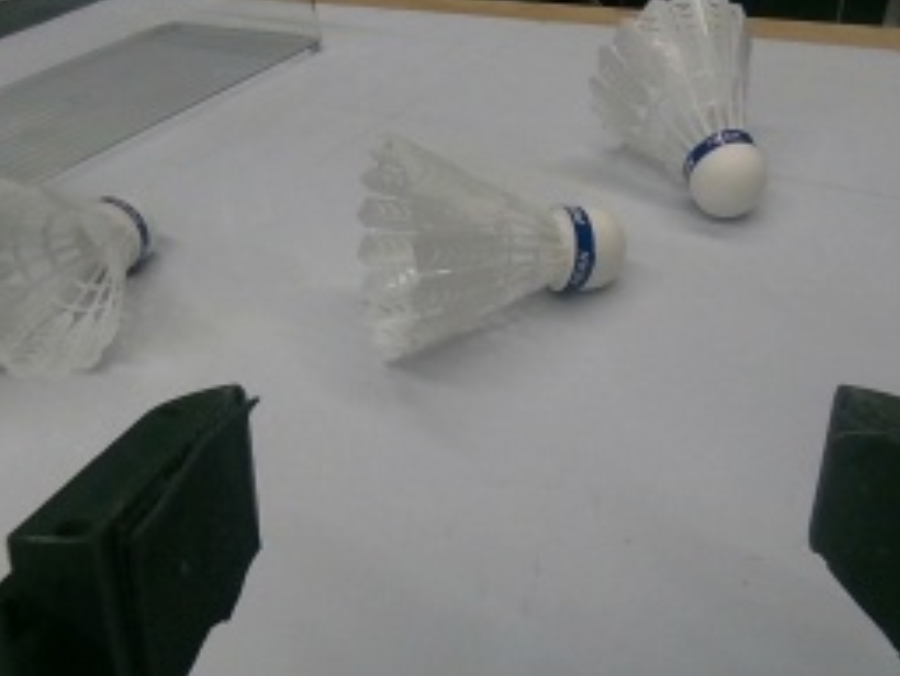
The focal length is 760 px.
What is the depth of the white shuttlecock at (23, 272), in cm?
24.4
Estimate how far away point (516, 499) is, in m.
0.184
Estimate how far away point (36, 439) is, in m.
0.217
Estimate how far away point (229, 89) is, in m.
0.413
